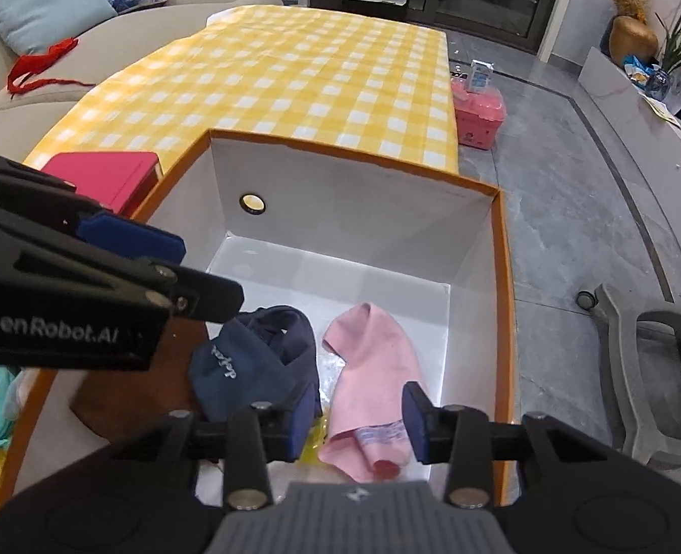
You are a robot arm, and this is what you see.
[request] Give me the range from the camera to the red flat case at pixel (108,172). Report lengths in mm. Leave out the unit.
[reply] 210
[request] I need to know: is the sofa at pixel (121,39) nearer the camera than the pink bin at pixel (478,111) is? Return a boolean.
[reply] True
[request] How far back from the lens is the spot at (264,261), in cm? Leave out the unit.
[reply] 31
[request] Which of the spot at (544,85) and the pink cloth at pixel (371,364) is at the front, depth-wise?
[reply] pink cloth at pixel (371,364)
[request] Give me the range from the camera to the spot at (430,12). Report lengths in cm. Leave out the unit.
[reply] 208
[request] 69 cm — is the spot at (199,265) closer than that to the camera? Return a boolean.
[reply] True
